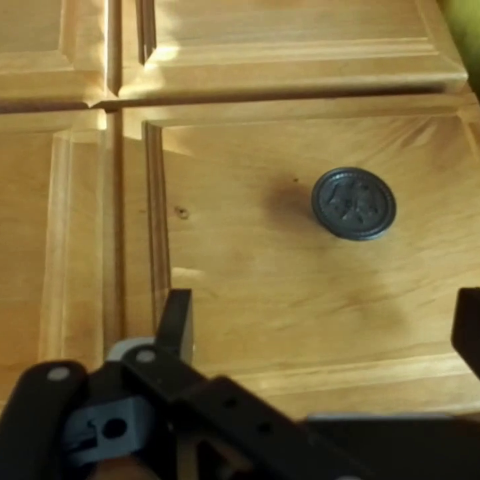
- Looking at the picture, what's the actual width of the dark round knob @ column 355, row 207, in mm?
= 31
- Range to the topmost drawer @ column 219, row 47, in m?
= 0.238
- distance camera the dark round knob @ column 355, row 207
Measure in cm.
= 17.7
